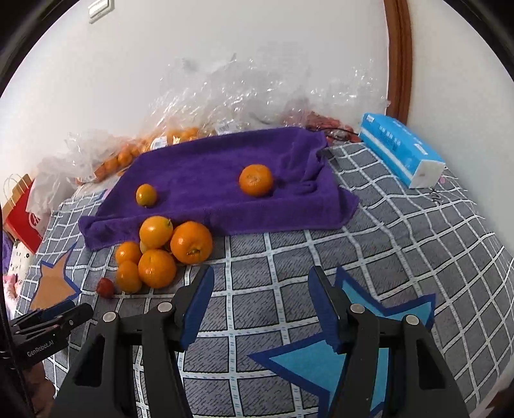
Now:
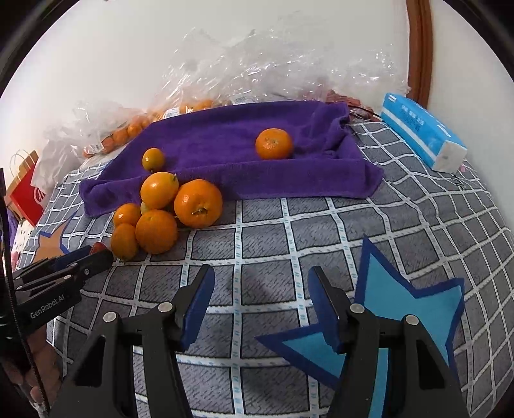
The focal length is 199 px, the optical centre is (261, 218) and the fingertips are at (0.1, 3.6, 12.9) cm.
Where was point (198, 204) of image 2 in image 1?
[191, 245]
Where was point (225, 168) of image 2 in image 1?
[213, 211]
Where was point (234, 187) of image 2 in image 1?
[222, 224]
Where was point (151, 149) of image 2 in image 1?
[144, 185]
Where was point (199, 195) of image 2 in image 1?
[192, 237]
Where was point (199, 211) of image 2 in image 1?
[193, 252]
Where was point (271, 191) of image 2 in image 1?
[255, 227]
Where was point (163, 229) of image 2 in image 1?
[162, 267]
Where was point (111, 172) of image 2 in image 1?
[108, 207]
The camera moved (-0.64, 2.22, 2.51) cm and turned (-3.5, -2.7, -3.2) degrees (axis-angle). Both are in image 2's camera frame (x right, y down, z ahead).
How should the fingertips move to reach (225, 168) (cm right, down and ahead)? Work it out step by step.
In image 1: (213, 211)
Lens distortion: small
Corrected for the turn = (213, 211) rotated by (3.5, 2.7, 3.2) degrees = (223, 197)
Shift in y = 197 - 168 = 29 px
Pixels from centre = 197 - 218 = -21 px
Depth = (focal length * move down - pixels from centre * move ahead) / shift = (199 * 2.22 - (-21) * 2.51) / 29 = (441.78 - (-52.71)) / 29 = 494.49 / 29 = 17.1 cm
Right of the camera = (x - centre x) * depth / focal length = (225 - 261) * 17.1 / 199 = -3.1 cm
Down from the camera = (y - centre y) * depth / focal length = (168 - 218) * 17.1 / 199 = -4.3 cm
Offset = (right, down, depth) - fingertips = (-3.1, -4.3, 17.1) - (0.1, 3.6, 12.9) = (-3.2, -7.9, 4.2) cm
Between the fingers? no
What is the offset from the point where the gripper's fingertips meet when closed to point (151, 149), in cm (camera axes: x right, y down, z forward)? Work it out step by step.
In image 1: (144, 185)
Lens distortion: too large to triangulate
Depth by eye: about 22.9 cm
Right of the camera: about -14.9 cm
Down from the camera: about -9.5 cm
Offset = (right, down, depth) - fingertips = (-14.9, -9.5, 22.9) - (0.1, 3.6, 12.9) = (-15.0, -13.1, 10.0) cm
Between the fingers? no
